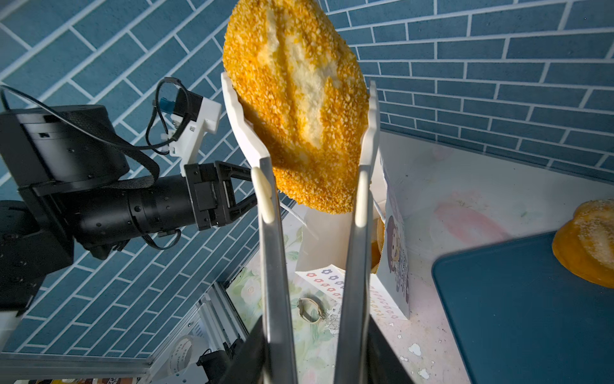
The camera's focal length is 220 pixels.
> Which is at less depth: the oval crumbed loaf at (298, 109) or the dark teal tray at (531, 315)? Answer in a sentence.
Between the oval crumbed loaf at (298, 109) and the dark teal tray at (531, 315), the one more in the foreground is the oval crumbed loaf.
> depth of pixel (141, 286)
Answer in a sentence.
Pixel (141, 286) sits 22.8 in from the camera.
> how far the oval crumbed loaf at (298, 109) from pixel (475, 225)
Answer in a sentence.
The vector from the oval crumbed loaf at (298, 109) to pixel (475, 225) has a length of 20.5 in.
